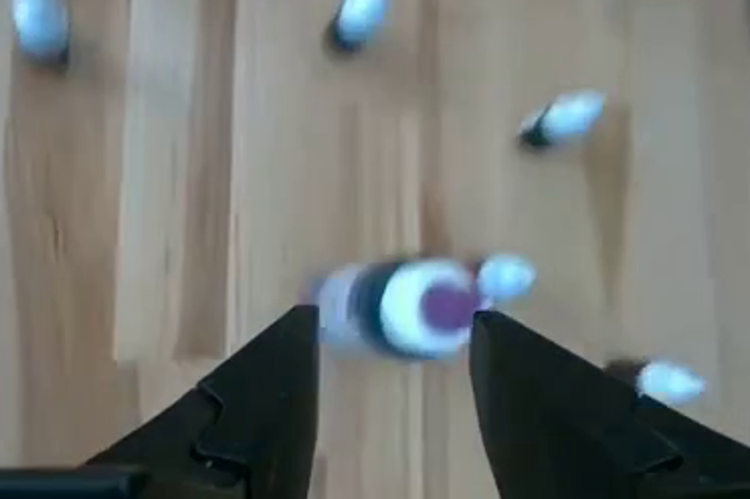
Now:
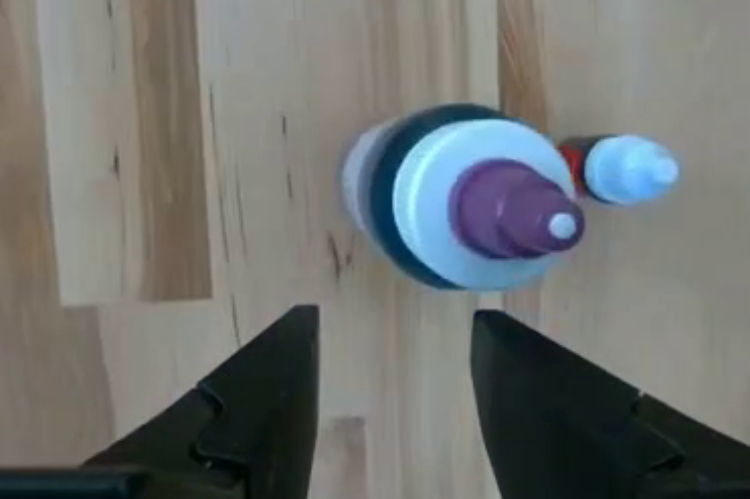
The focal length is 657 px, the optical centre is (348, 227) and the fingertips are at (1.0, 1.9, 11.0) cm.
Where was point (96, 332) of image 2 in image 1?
[135, 385]
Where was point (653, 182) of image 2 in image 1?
[519, 286]
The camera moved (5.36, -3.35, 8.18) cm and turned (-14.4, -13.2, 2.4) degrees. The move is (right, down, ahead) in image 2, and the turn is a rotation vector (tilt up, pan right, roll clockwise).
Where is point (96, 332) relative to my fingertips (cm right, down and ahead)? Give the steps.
Same point in image 1: (135, 385)
Lens distortion: small
Corrected for the turn = (135, 385) rotated by (14.4, 13.2, -2.4) degrees = (300, 218)
Parallax in x = 300 - 96 = 204 px
Pixels from centre = 300 - 348 = -48 px
Depth = (focal length * move right - pixels from centre * move ahead) / parallax = (657 * 5.36 - (-48) * 8.18) / 204 = (3521.52 - (-392.64)) / 204 = 3914.16 / 204 = 19.2 cm
Right of the camera = (x - centre x) * depth / focal length = (96 - 348) * 19.2 / 657 = -7.4 cm
Down from the camera = (y - centre y) * depth / focal length = (332 - 227) * 19.2 / 657 = 3.1 cm
From the fingertips = (right, down, depth) - fingertips = (-7.4, 3.1, 19.2) - (1.0, 1.9, 11.0) = (-8.4, 1.2, 8.2) cm
Between the fingers? no
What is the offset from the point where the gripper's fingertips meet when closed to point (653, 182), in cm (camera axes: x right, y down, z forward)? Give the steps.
Same point in image 1: (519, 286)
Lens distortion: small
Corrected for the turn = (519, 286) rotated by (14.4, 13.2, -2.4) degrees = (697, 105)
Parallax in y = 105 - 182 = -77 px
Pixels from centre = 105 - 227 = -122 px
Depth = (focal length * move down - pixels from centre * move ahead) / parallax = (657 * (-3.35) - (-122) * 8.18) / (-77) = (-2200.95 - (-997.96)) / (-77) = -1202.99 / (-77) = 15.6 cm
Right of the camera = (x - centre x) * depth / focal length = (653 - 348) * 15.6 / 657 = 7.2 cm
Down from the camera = (y - centre y) * depth / focal length = (182 - 227) * 15.6 / 657 = -1.1 cm
From the fingertips = (right, down, depth) - fingertips = (7.2, -1.1, 15.6) - (1.0, 1.9, 11.0) = (6.2, -3.0, 4.6) cm
Between the fingers? no
